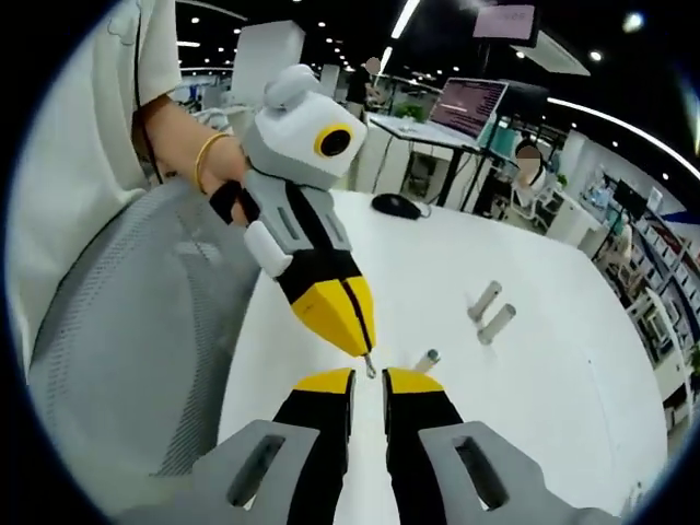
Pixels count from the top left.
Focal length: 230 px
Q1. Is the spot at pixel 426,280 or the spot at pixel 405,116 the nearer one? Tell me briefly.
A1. The spot at pixel 426,280, I think.

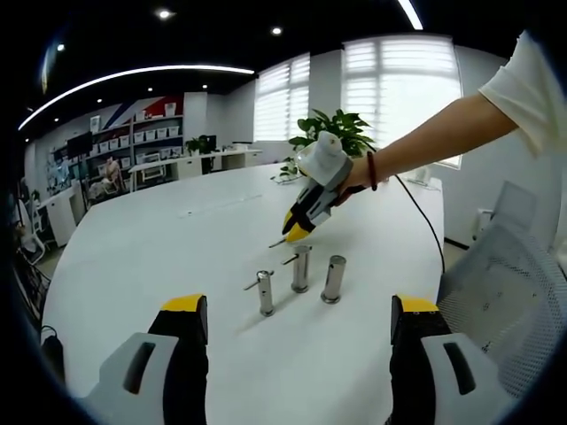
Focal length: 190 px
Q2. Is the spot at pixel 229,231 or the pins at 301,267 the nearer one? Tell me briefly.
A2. The pins at 301,267, I think.

